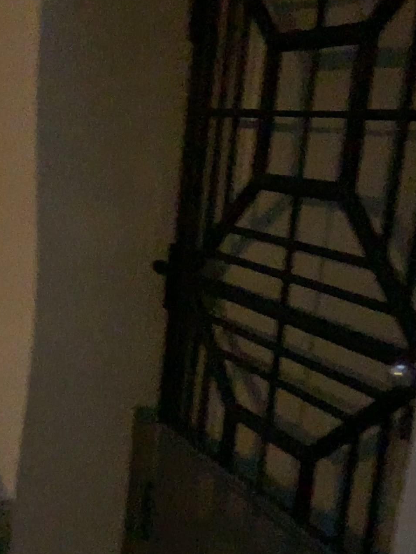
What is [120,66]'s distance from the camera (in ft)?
6.73

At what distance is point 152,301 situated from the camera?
224cm

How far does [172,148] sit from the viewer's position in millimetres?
2169

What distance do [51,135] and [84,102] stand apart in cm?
13

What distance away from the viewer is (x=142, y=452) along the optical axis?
7.45 ft

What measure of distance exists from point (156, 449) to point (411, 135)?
1242mm

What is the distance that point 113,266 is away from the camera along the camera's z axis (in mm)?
2158

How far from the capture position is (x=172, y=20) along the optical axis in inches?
82.4

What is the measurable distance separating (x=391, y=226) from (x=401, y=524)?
0.74m

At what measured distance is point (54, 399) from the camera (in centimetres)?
217

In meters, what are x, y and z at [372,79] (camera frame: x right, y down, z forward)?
(0.37, -0.45, 1.57)

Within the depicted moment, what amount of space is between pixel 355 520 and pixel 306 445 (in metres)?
0.22

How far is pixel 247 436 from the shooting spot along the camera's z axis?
2.04 meters

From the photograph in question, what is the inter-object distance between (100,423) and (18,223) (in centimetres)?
73

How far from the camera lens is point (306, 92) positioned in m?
1.76

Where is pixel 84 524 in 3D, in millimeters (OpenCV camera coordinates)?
(-407, 812, 2273)

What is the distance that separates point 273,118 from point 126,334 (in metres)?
0.82

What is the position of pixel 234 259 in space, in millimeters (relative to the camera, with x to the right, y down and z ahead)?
(75, -49, 1946)
